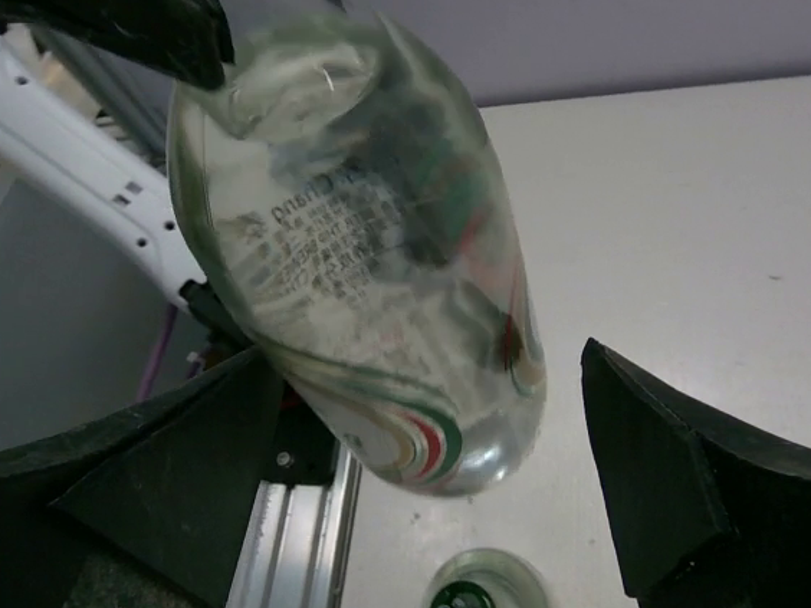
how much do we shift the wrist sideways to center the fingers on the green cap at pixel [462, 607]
Close to 10 millimetres to the right.

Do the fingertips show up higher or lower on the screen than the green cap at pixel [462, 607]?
In the picture, the fingertips appear higher than the green cap at pixel [462, 607].

